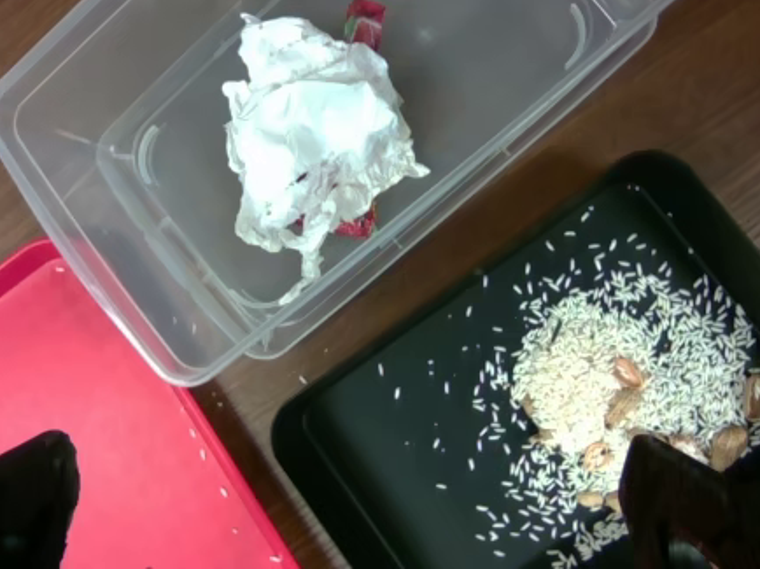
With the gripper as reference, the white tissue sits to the left.
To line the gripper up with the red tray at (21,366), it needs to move 22.6 centimetres left.
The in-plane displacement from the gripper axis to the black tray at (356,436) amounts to 0.3 centimetres right and 17.8 centimetres down.
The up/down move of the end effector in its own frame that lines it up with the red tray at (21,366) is 16.1 centimetres down.
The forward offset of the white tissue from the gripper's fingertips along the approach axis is 24.1 centimetres.
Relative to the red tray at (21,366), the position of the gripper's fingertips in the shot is lower.
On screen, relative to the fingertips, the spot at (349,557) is lower.
